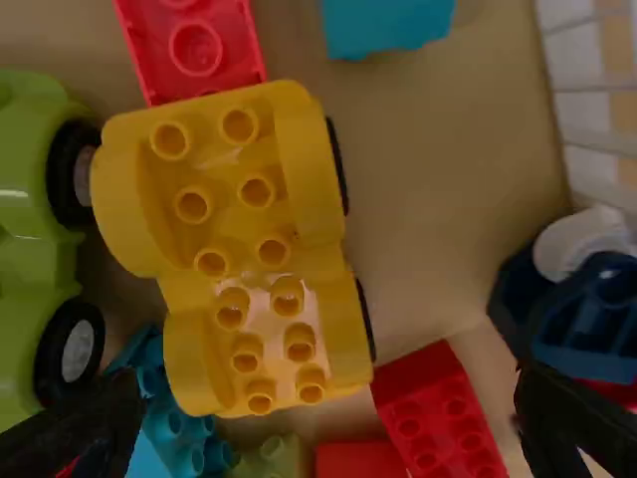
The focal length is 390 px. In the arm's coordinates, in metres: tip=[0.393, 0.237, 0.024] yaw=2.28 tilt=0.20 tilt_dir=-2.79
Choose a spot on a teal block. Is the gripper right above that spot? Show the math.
Teal block: pixel (388, 22)
Going straight down, the gripper lands at: (325, 357)
Gap right in the image ≈ 0.018 m
Gap up in the image ≈ 0.086 m
Image right, in the arm's axes = (cos(yaw), sin(yaw)) = (cos(2.28), sin(2.28)) = (-0.651, 0.759)
Image up, in the arm's axes = (-sin(yaw), cos(yaw)) = (-0.759, -0.651)
Move = gap right * image right + gap up * image up = 0.018 * (-0.651, 0.759) + 0.086 * (-0.759, -0.651) = (-0.077, -0.042) m
Target = tip + move = (0.393, 0.237) + (-0.077, -0.042) = (0.316, 0.195) m
Distance to move = sqrt((-0.077)^2 + (-0.042)^2) = 0.088 m
Lined up (within 0.02 m)? 0.088 >= 0.02, so no
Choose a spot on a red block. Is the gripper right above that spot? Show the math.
Red block: pixel (189, 45)
Going straight down, the gripper lands at: (325, 357)
Gap right in the image ≈ -0.033 m
Gap up in the image ≈ 0.081 m
Image right, in the arm's axes = (cos(yaw), sin(yaw)) = (cos(2.28), sin(2.28)) = (-0.651, 0.759)
Image up, in the arm's axes = (-sin(yaw), cos(yaw)) = (-0.759, -0.651)
Move = gap right * image right + gap up * image up = -0.033 * (-0.651, 0.759) + 0.081 * (-0.759, -0.651) = (-0.040, -0.078) m
Target = tip + move = (0.393, 0.237) + (-0.040, -0.078) = (0.353, 0.159) m
Distance to move = sqrt((-0.040)^2 + (-0.078)^2) = 0.088 m
Lined up (within 0.02 m)? 0.088 >= 0.02, so no
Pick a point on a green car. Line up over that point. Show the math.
Green car: pixel (25, 259)
Going straight down, the gripper lands at: (325, 357)
Gap right in the image ≈ -0.075 m
Gap up in the image ≈ 0.029 m
Image right, in the arm's axes = (cos(yaw), sin(yaw)) = (cos(2.28), sin(2.28)) = (-0.651, 0.759)
Image up, in the arm's axes = (-sin(yaw), cos(yaw)) = (-0.759, -0.651)
Move = gap right * image right + gap up * image up = -0.075 * (-0.651, 0.759) + 0.029 * (-0.759, -0.651) = (0.027, -0.076) m
Target = tip + move = (0.393, 0.237) + (0.027, -0.076) = (0.420, 0.161) m
Distance to move = sqrt(0.027^2 + (-0.076)^2) = 0.081 m
Lined up already (within 0.02 m)? 0.081 >= 0.02, so no
